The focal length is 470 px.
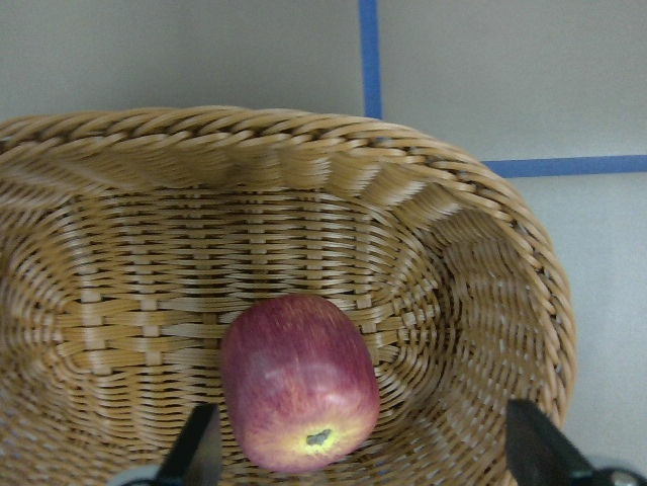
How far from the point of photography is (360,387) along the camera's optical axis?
0.23 m

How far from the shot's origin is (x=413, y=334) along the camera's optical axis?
274 mm

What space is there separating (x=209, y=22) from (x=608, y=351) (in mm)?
309

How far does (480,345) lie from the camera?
0.26m

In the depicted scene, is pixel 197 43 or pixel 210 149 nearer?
pixel 210 149

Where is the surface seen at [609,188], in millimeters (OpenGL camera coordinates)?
(167, 32, -276)

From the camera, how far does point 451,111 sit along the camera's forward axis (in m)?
0.27

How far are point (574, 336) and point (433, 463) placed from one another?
107 mm

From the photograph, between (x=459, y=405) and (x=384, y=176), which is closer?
(x=384, y=176)

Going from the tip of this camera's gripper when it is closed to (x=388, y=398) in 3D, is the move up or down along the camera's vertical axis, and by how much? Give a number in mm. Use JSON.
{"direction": "down", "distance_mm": 35}

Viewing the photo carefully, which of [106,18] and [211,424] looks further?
[106,18]

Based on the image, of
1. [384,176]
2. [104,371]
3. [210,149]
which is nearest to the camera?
[210,149]

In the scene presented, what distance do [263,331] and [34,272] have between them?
138 millimetres

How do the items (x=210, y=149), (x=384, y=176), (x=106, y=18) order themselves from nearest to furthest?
(x=210, y=149), (x=384, y=176), (x=106, y=18)

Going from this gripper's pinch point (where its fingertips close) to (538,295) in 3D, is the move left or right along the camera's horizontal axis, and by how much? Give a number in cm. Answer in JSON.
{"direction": "right", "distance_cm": 8.8}

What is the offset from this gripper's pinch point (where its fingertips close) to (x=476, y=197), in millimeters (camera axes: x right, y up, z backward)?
(54, 77, -44)

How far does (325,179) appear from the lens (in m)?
0.23

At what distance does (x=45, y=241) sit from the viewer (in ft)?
0.83

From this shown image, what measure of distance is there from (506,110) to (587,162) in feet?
0.19

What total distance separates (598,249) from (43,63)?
0.34 meters

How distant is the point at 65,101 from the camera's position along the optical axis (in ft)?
0.85

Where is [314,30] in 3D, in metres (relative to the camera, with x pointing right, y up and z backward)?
(-0.006, 0.115, -0.256)

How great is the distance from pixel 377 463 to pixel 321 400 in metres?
0.10

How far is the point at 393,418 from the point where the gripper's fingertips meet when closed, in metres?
0.14

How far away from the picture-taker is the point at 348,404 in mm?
220

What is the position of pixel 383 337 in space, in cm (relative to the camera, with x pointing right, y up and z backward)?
(3.4, -5.5, -27.4)

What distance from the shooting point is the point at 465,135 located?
0.27 m
